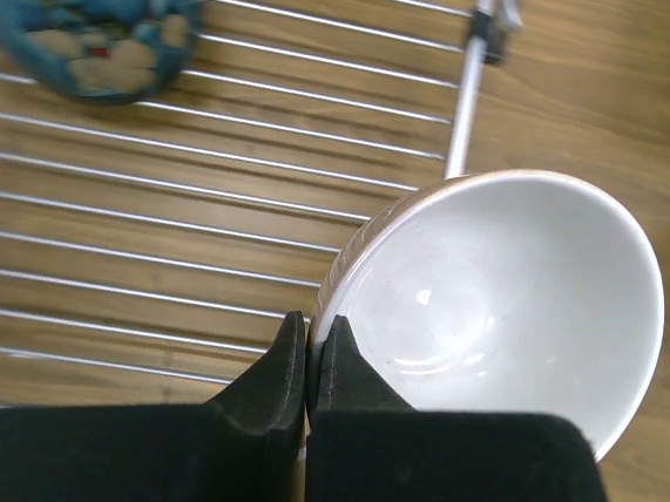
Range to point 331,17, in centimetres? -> 33.7
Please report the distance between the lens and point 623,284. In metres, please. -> 0.150
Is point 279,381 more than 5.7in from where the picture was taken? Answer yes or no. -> No
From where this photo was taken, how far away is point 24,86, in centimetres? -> 32.1
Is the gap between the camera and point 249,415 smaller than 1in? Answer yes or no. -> No
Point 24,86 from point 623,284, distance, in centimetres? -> 37.6
